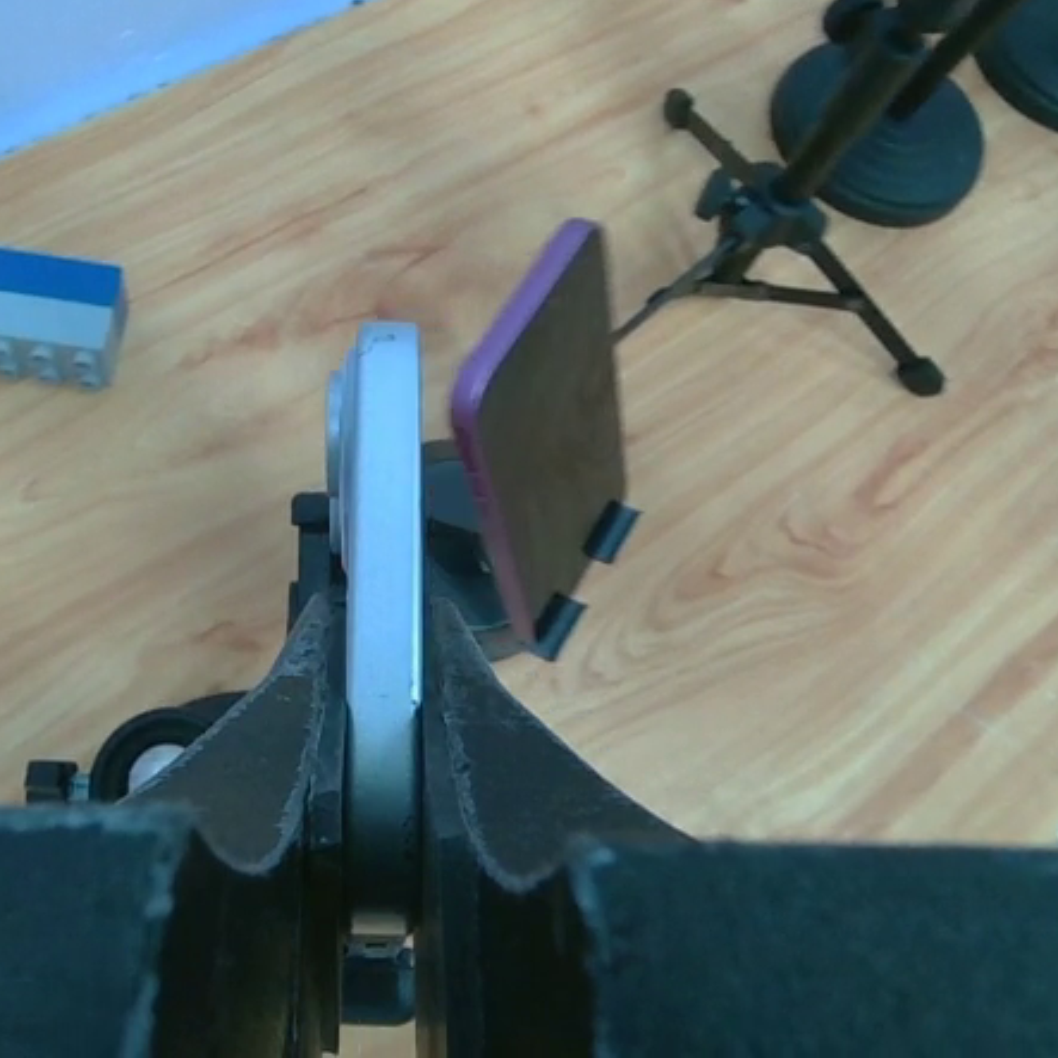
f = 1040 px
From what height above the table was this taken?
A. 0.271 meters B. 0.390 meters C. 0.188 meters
B

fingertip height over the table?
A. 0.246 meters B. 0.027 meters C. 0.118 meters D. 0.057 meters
A

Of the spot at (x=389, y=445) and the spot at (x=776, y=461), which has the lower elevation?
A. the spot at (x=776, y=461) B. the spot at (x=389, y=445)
A

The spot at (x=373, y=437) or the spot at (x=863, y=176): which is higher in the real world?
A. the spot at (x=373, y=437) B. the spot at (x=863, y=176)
A

